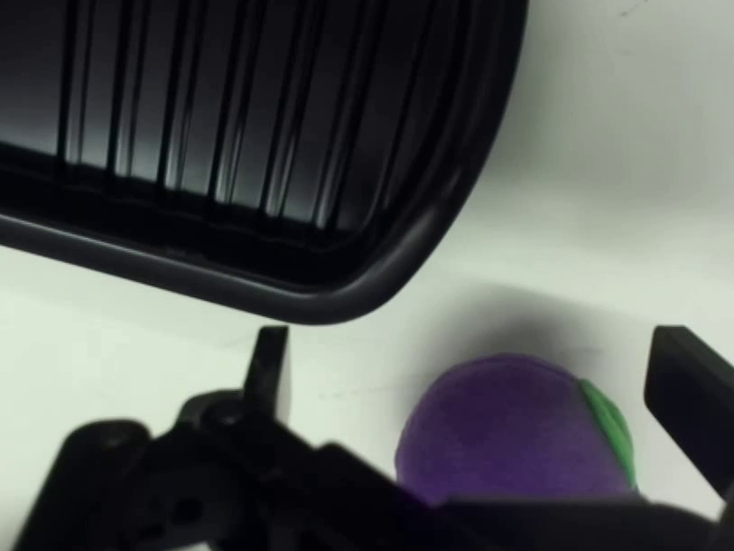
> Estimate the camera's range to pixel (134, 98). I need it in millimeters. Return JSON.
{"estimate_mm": 204}
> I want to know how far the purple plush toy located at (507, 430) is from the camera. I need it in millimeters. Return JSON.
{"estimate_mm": 179}
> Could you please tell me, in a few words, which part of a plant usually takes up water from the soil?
The roots
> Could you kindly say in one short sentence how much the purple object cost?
I can't tell from the photo how much the purple object cost.
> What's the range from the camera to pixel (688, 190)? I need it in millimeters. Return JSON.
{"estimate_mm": 200}
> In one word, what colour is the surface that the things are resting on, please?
White
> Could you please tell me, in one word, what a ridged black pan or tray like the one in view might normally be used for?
Cooking
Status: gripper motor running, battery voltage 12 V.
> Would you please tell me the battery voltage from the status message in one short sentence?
The battery voltage is 12 V.
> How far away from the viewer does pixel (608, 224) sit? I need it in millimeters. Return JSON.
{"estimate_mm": 205}
